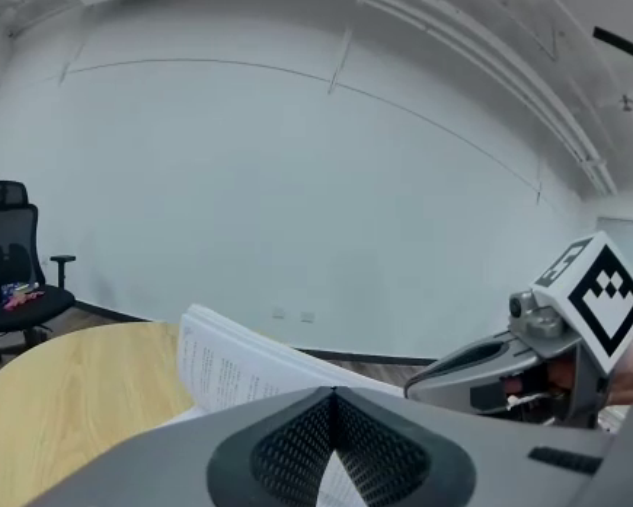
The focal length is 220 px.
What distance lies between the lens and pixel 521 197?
1830 mm

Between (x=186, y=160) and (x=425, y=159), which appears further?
(x=425, y=159)

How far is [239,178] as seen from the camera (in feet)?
4.85

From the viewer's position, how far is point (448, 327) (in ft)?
6.04

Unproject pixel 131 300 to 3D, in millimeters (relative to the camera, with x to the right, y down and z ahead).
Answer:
(-1473, 327, 1445)

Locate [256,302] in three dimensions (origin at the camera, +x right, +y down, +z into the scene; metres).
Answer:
(-0.446, 0.355, 1.576)

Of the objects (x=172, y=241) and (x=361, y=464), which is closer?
(x=361, y=464)

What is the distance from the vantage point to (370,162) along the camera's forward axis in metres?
1.58

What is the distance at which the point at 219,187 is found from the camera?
4.807ft

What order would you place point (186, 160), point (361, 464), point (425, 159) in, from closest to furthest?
point (361, 464) < point (186, 160) < point (425, 159)

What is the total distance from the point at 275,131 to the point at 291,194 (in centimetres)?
46.4

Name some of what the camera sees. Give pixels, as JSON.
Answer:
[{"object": "book", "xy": [230, 362]}]

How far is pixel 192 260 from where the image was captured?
1488 millimetres

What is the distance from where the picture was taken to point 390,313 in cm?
173.0

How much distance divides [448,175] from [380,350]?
5.390ft

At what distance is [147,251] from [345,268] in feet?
4.90

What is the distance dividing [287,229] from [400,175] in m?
0.96

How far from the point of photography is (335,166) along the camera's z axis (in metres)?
1.55
